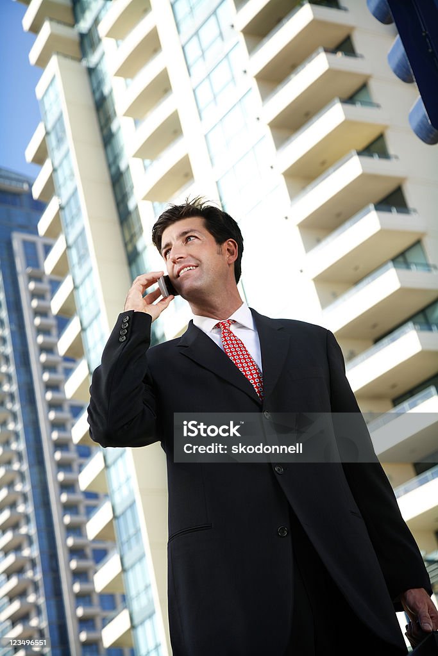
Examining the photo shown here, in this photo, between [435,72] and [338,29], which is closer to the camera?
[435,72]

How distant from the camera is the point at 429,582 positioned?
116 inches

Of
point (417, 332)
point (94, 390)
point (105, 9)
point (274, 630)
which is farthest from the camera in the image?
point (105, 9)

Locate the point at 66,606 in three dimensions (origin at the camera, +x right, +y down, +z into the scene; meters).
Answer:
(-13.46, 24.57, 71.50)

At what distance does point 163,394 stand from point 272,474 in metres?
0.58

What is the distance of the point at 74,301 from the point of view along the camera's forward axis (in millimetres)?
38719

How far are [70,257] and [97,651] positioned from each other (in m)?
47.1

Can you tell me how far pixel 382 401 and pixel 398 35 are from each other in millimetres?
22772

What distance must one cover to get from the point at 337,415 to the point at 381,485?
0.32 meters

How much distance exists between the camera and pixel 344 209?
2714 centimetres

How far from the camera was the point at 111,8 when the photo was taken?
116 ft

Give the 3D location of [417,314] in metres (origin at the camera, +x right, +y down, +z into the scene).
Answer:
(6.28, -0.44, 25.62)

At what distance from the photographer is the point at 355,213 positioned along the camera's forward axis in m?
27.8

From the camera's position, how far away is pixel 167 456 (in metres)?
3.02

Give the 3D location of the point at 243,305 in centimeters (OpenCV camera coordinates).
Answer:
(11, -10, 354)

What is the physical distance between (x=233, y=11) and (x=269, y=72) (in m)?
2.82

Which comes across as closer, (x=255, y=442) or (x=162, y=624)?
(x=255, y=442)

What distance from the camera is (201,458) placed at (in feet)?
9.61

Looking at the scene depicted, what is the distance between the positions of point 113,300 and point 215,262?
30.4 meters

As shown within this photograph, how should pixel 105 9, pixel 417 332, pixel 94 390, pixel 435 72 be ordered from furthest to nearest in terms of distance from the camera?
pixel 105 9 > pixel 417 332 > pixel 435 72 > pixel 94 390

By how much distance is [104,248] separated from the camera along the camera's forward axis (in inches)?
1364

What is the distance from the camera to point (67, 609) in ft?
234

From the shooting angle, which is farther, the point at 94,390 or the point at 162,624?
the point at 162,624
